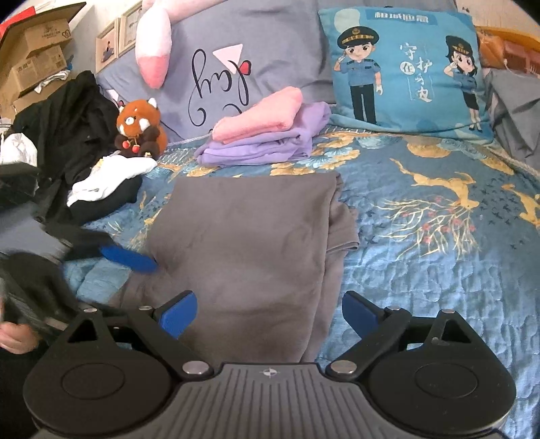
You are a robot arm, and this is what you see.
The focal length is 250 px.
how far apart the blue patterned bedspread at x=422, y=257 and the blue cartoon cushion at x=402, y=68
In cm, please.
42.3 cm
Tell me the distance from the viewpoint to the blue cartoon cushion at x=402, y=68. In cm, please.
37.8 cm
So is the point at x=322, y=264 further from the camera than 10 cm, would you say? Yes or no?
Yes
distance from camera to the folded grey garment at x=250, y=243 in cm?
23.8 cm
Need depth of the red panda plush at x=140, y=127 from the camera. In cm, please.
64.3 cm
Depth ordering question: the point at x=408, y=104 in front of the blue patterned bedspread at x=422, y=257 relative to the camera? Yes or no?
No
How far off is the folded grey garment at x=250, y=243 from the red panda plush at x=140, y=127 in cm?
65.0 cm
